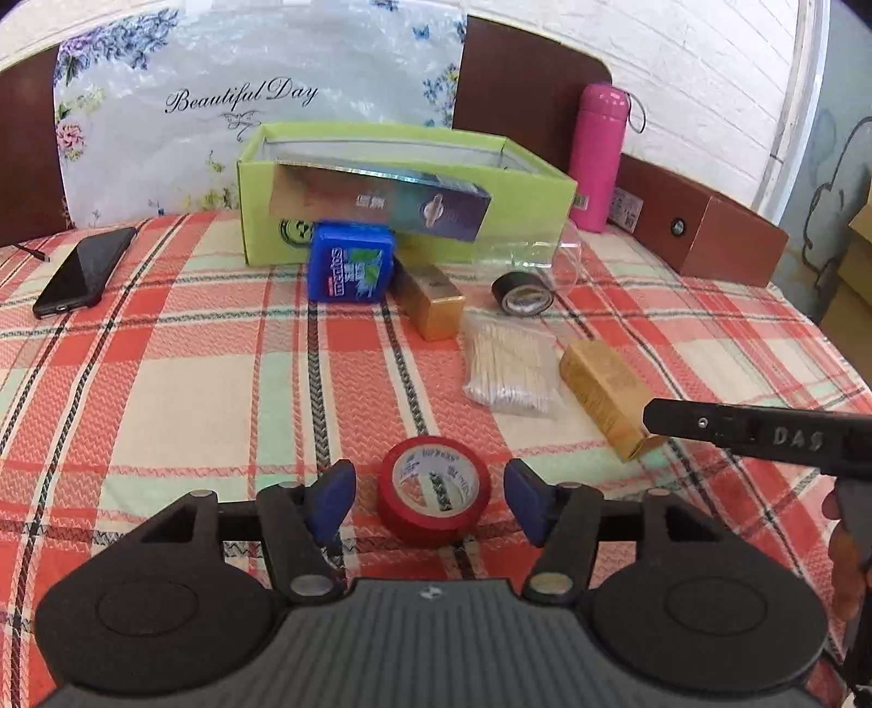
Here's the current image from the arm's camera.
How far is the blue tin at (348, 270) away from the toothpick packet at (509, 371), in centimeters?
I'd say 12.0 cm.
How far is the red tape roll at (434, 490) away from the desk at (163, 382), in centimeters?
I'd say 16.0 cm.
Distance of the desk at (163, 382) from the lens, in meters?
Around 0.192 m.
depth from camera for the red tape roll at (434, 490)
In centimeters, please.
The depth is 17.1 cm.
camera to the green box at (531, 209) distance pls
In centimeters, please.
That's 31.5 cm.
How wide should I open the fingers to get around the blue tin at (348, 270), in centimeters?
roughly 5.5 cm
